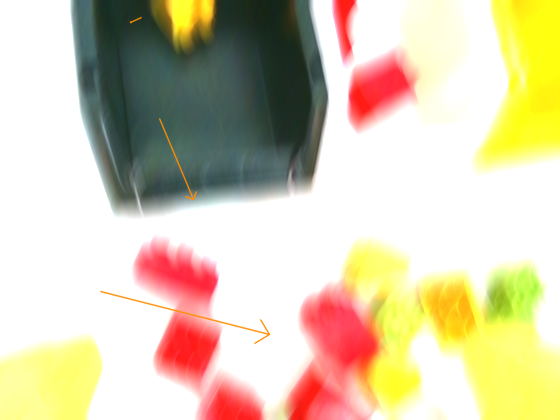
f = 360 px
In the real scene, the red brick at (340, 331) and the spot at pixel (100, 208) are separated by 17 centimetres, point to point.
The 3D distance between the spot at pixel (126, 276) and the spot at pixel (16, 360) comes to 16 centimetres.
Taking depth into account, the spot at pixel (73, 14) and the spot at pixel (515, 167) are 34 centimetres apart.
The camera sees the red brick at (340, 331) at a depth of 22 centimetres.
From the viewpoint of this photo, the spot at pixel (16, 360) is 7 centimetres away.
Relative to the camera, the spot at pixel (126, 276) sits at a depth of 23 centimetres.
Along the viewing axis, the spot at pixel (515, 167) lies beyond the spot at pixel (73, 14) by 15 centimetres.
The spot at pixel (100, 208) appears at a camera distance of 23 centimetres.
